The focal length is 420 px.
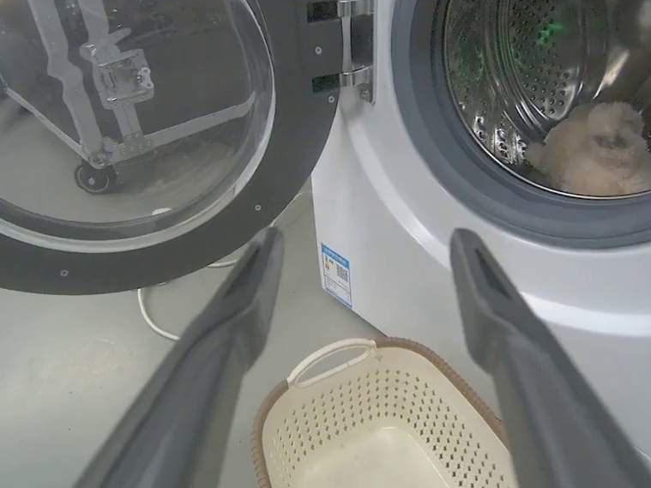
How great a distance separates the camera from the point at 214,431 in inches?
2.81

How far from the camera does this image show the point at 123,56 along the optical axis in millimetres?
324

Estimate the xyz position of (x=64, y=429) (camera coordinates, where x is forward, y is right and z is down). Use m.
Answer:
(0.642, -0.379, 0.269)

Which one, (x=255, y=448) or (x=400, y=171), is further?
(x=400, y=171)

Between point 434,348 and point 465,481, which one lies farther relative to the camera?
point 434,348

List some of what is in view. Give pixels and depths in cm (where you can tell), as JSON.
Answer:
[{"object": "door", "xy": [287, 126], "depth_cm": 45.3}, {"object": "white cord", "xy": [141, 301]}]

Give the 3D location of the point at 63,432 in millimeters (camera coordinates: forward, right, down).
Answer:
(638, -378, 272)

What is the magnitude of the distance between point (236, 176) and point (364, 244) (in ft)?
0.88

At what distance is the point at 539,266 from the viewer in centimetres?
41.8

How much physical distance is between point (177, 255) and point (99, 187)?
13.3cm

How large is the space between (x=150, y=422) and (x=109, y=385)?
0.74 metres

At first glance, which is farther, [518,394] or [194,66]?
[194,66]

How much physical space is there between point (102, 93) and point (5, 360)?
2.090 ft

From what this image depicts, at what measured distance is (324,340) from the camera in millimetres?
727

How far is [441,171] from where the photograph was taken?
466 mm

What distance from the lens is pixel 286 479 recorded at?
1.735 ft

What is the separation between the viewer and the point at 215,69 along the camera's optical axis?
34.4cm

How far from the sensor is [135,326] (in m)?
0.80
